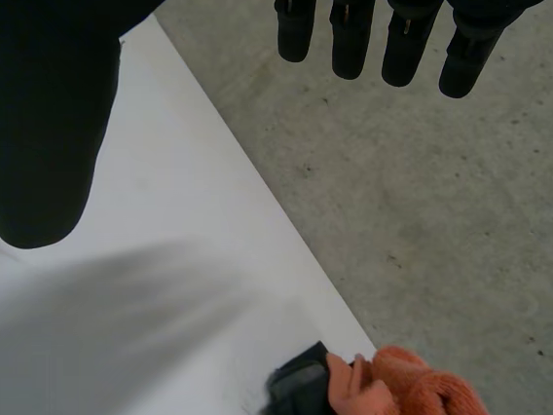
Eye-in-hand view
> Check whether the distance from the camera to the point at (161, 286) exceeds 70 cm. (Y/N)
N
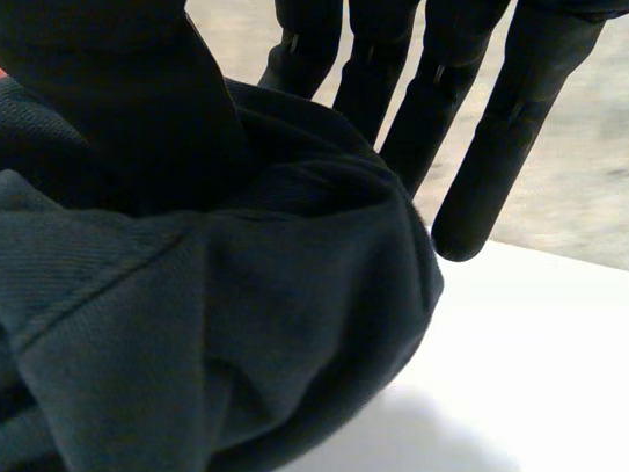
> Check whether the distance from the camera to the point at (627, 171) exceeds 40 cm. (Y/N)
Y
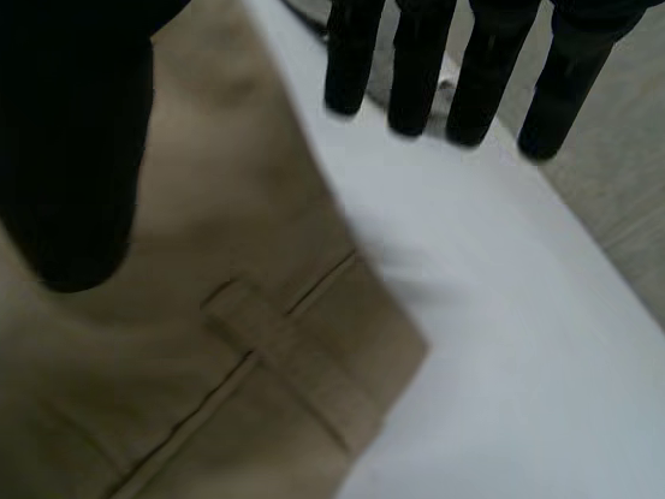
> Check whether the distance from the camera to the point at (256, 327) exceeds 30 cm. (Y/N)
N
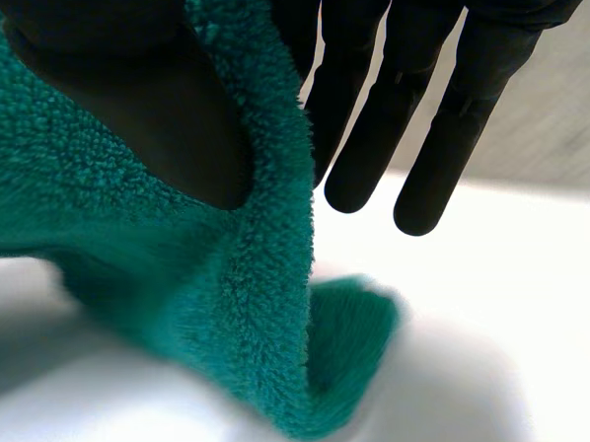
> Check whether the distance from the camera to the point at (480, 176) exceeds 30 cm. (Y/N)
Y
